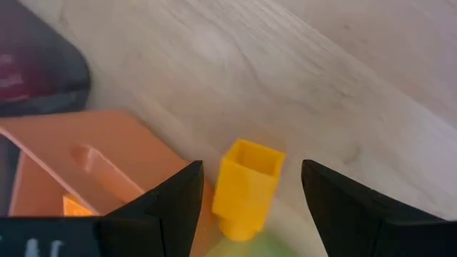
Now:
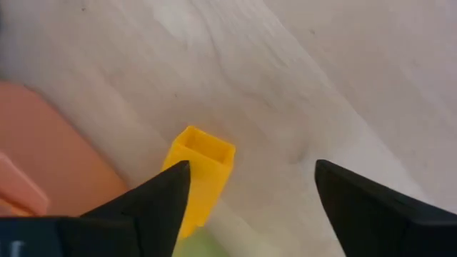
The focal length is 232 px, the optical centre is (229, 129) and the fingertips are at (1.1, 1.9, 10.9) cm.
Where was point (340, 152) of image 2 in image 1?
[399, 150]
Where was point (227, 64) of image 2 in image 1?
[264, 77]
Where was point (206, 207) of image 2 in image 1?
[261, 213]
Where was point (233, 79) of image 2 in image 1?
[272, 91]
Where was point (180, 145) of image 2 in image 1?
[229, 161]
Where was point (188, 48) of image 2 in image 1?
[225, 69]
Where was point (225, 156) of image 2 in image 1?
[274, 165]
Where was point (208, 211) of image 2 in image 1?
[263, 217]
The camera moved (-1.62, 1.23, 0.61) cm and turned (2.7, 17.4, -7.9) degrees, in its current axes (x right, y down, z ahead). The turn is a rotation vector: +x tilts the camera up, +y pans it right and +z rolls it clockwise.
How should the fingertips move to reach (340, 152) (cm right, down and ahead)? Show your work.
In image 1: (399, 150)
Lens distortion: small
With the camera's turn undone = (399, 150) rotated by (-2.7, -17.4, 7.9) degrees = (305, 173)
Parallax in x = 305 − 340 = -35 px
Pixels from centre = 305 − 229 = 76 px
Depth = (focal length × move right − pixels from centre × move ahead) ÷ parallax = (232 × (-1.62) − 76 × 0.61) ÷ (-35) = (-375.84 − 46.36) ÷ (-35) = -422.2 ÷ (-35) = 12.1 cm
Right of the camera = (x − centre x) × depth ÷ focal length = (340 − 229) × 12.1 ÷ 232 = 5.8 cm
Down from the camera = (y − centre y) × depth ÷ focal length = (152 − 129) × 12.1 ÷ 232 = 1.2 cm
Offset = (right, down, depth) − fingertips = (5.8, 1.2, 12.1) − (1.1, 1.9, 10.9) = (4.7, -0.7, 1.2) cm
Would closing now pinch that exact spot? maybe
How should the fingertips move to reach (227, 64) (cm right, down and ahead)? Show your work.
In image 1: (264, 77)
Lens distortion: small
With the camera's turn undone = (264, 77) rotated by (-2.7, -17.4, 7.9) degrees = (199, 89)
Parallax in x = 199 − 227 = -28 px
Pixels from centre = 199 − 229 = -30 px
Depth = (focal length × move right − pixels from centre × move ahead) ÷ parallax = (232 × (-1.62) − (-30) × 0.61) ÷ (-28) = (-375.84 − (-18.3)) ÷ (-28) = -357.54 ÷ (-28) = 12.8 cm
Right of the camera = (x − centre x) × depth ÷ focal length = (227 − 229) × 12.8 ÷ 232 = -0.1 cm
Down from the camera = (y − centre y) × depth ÷ focal length = (64 − 129) × 12.8 ÷ 232 = -3.6 cm
Offset = (right, down, depth) − fingertips = (-0.1, -3.6, 12.8) − (1.1, 1.9, 10.9) = (-1.2, -5.5, 1.9) cm
Would closing now pinch that exact spot? no
